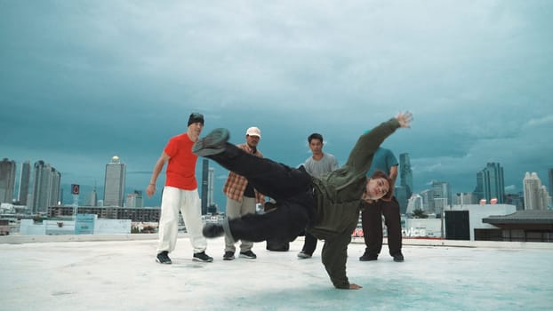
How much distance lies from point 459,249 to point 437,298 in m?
4.87

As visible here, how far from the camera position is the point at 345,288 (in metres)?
2.82

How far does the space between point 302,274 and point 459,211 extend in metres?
43.6

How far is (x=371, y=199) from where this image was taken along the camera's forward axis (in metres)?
3.10

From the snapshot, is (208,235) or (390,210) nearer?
(208,235)

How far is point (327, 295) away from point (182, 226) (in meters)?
2.93

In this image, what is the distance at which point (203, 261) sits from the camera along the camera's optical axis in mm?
4531

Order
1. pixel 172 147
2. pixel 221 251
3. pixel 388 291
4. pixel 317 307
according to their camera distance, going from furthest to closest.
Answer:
1. pixel 221 251
2. pixel 172 147
3. pixel 388 291
4. pixel 317 307

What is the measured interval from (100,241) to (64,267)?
4597mm

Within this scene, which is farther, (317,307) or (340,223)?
(340,223)

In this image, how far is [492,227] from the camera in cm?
3008

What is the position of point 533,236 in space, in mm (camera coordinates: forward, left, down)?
(22000, -14600, 4614)

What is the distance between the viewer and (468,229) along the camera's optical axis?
137ft

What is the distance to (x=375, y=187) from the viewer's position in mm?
3014

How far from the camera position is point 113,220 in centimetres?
1981

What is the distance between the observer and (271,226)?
8.32 ft

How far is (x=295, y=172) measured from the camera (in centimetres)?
276

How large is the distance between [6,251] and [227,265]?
326 cm

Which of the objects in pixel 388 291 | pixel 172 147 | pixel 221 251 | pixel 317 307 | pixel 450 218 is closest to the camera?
pixel 317 307

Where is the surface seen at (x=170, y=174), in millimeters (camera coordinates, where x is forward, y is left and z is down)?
(4383, 1201, 216)

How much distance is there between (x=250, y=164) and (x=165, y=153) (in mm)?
2000

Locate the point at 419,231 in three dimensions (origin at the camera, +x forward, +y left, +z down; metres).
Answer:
(51.62, -18.99, 10.12)

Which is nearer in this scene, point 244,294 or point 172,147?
point 244,294
